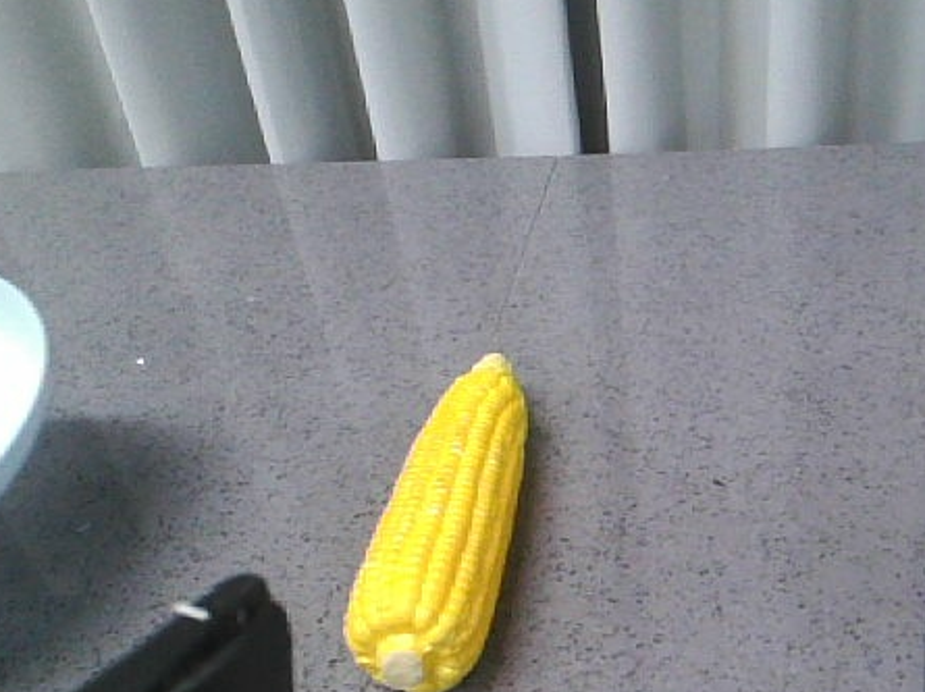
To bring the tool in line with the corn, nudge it left.
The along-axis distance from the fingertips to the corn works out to 221 millimetres.
